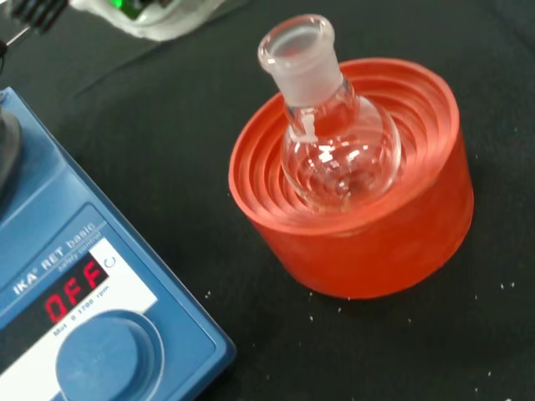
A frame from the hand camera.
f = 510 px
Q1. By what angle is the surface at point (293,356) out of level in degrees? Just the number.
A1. 0

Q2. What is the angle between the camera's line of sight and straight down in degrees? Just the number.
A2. 45

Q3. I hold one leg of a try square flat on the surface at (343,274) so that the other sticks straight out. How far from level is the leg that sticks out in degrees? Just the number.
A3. 1

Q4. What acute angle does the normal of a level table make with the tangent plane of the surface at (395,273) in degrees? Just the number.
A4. 2

